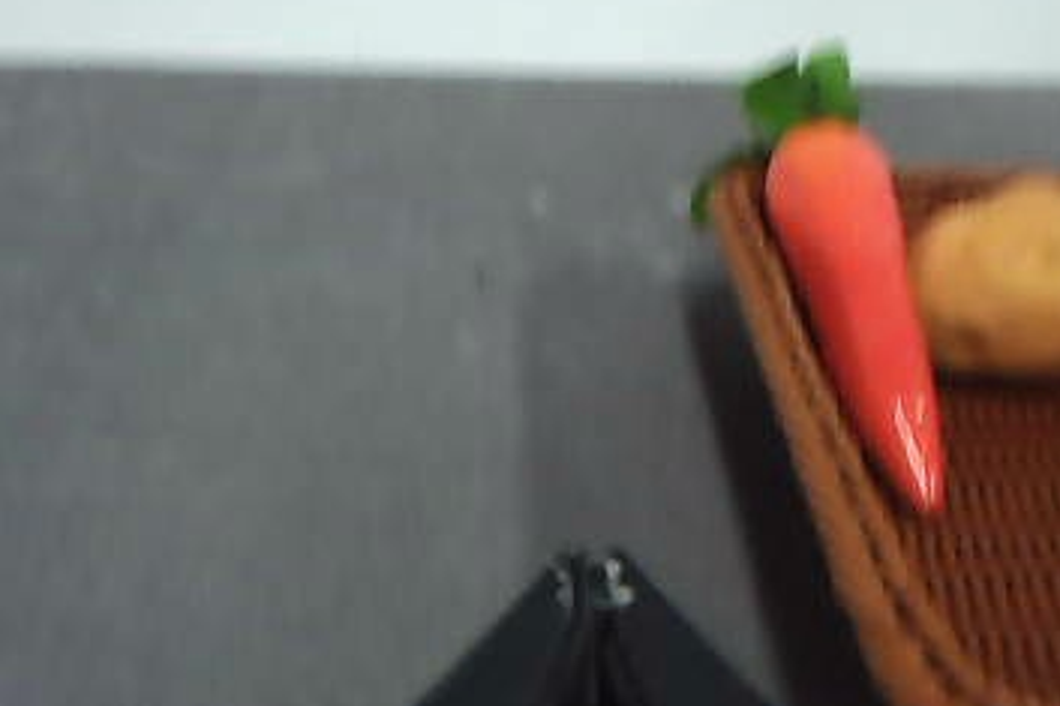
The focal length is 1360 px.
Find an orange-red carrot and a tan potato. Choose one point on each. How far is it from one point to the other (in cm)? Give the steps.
Orange-red carrot: at (827, 184), depth: about 42.9 cm
Tan potato: at (1046, 274), depth: about 41.2 cm
Gap in the image plane: about 6.9 cm
Depth gap = 42.9 - 41.2 = 1.7 cm
Total distance = sqrt(gap in the image plane^2 + depth gap^2) = sqrt(6.9^2 + 1.7^2) = 7.1 cm
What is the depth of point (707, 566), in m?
0.361
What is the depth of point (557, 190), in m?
0.598
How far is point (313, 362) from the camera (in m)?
0.445
